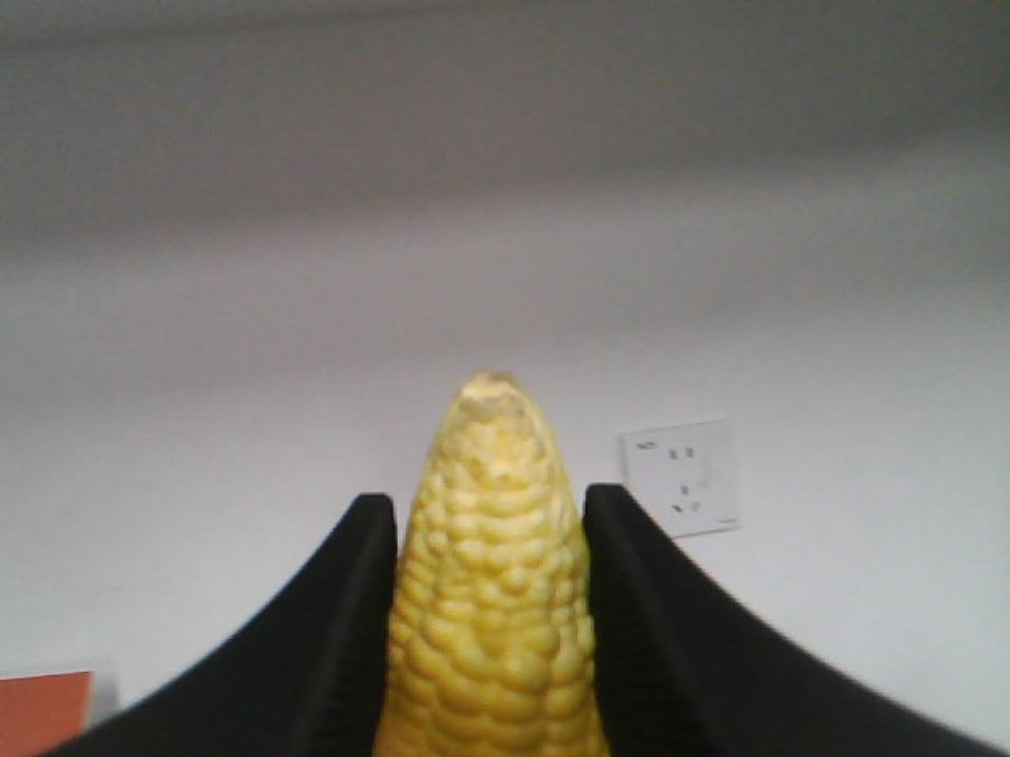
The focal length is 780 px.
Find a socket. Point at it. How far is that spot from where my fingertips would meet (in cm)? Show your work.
Where the fingertips would meet: at (490, 534), depth ≈ 12.0 cm
Socket: at (679, 475), depth ≈ 61.2 cm
Forward = object depth - fingertip depth = 61.2 - 12.0 = 49.2 cm
Right of the fingertips ≈ 14.8 cm
Down from the fingertips ≈ 7.7 cm
Total distance = sqrt(forward^2 + right^2 + down^2) = sqrt(49.2^2 + 14.8^2 + 7.7^2) = 52.0 cm
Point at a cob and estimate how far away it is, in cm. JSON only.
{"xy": [491, 600], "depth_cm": 9.0}
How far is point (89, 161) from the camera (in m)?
0.577
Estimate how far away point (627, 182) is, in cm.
61.5
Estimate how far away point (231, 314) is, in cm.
59.4
